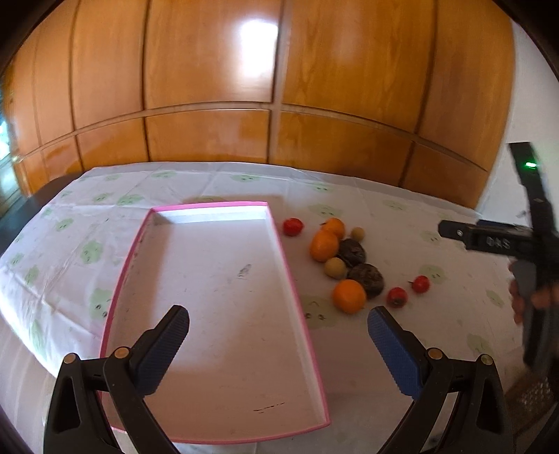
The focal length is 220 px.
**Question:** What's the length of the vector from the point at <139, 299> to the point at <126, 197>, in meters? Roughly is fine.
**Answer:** 0.28 m

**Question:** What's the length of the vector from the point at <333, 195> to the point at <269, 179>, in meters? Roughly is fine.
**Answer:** 0.14 m

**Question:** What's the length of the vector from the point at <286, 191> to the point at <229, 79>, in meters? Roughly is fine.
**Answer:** 0.32 m

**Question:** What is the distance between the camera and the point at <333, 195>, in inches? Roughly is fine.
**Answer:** 17 in

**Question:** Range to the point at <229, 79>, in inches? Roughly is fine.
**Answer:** 16 in

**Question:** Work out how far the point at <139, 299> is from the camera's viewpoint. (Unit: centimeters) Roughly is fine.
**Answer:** 20 cm

